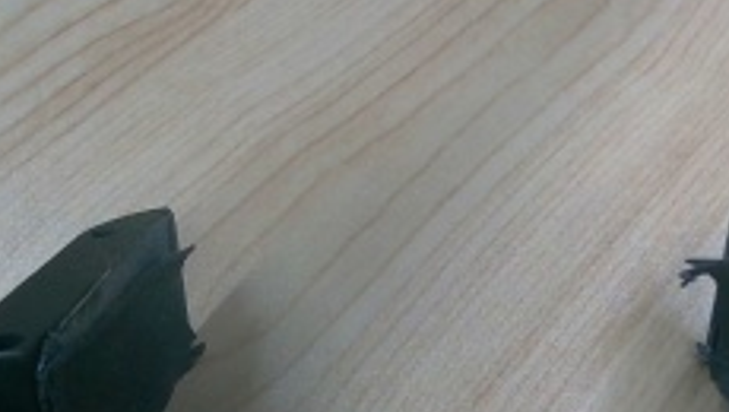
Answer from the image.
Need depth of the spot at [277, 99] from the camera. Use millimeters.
The spot at [277, 99] is at a depth of 128 millimeters.

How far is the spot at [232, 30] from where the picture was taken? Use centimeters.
From the viewpoint of this photo, the spot at [232, 30] is 13.6 centimeters away.

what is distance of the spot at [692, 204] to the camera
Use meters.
The spot at [692, 204] has a depth from the camera of 0.114 meters.

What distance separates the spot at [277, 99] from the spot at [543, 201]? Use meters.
The 3D distance between the spot at [277, 99] and the spot at [543, 201] comes to 0.051 meters.

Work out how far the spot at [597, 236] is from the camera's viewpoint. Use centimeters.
The z-distance from the camera to the spot at [597, 236] is 11.2 centimeters.

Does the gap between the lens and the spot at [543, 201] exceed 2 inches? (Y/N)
Y

